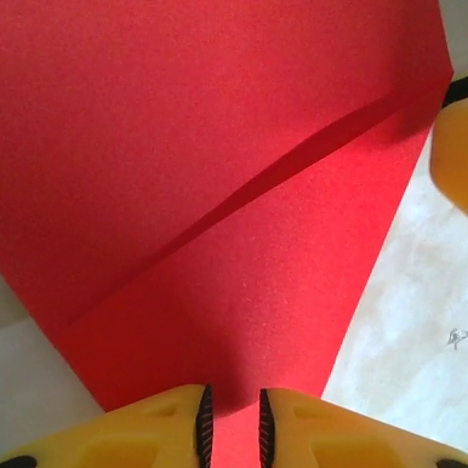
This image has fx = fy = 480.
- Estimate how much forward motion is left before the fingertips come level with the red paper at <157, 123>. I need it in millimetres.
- 10 millimeters
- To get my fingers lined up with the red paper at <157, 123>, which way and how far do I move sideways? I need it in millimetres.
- left 14 millimeters
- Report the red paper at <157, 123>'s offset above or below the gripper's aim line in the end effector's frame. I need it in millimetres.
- up 54 millimeters
